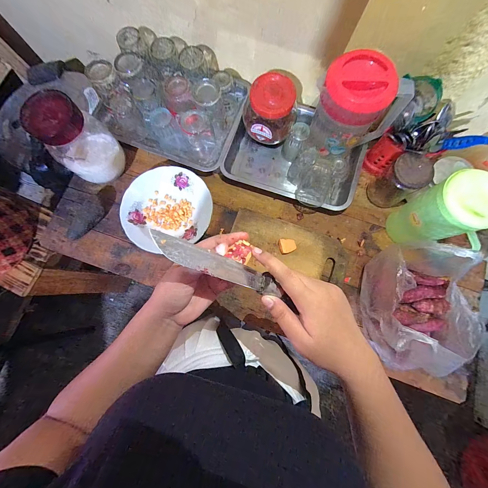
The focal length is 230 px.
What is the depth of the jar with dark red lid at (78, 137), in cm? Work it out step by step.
Opposite edges: (25, 100), (120, 175)
Physical size ≈ 27.3 cm
Apparent size = √((120 - 25)² + (175 - 100)²) = 121 px
Depth = focal length · physical size / apparent size = 230 · 27.3 / 121 = 51.9 cm
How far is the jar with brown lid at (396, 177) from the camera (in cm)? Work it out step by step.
Opposite edges: (375, 205), (428, 157)
Physical size ≈ 17.0 cm
Apparent size = √((428 - 375)² + (205 - 157)²) = 72 px
Depth = focal length · physical size / apparent size = 230 · 17.0 / 72 = 54.3 cm
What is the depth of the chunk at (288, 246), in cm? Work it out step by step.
Opposite edges: (278, 246), (296, 246)
Physical size ≈ 4.4 cm
Apparent size = 296 - 278 = 18 px
Depth = focal length · physical size / apparent size = 230 · 4.4 / 18 = 56.2 cm
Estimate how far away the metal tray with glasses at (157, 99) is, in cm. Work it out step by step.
Opposite edges: (86, 66), (235, 121)
Physical size ≈ 41.6 cm
Apparent size = √((235 - 86)² + (121 - 66)²) = 159 px
Depth = focal length · physical size / apparent size = 230 · 41.6 / 159 = 60.2 cm
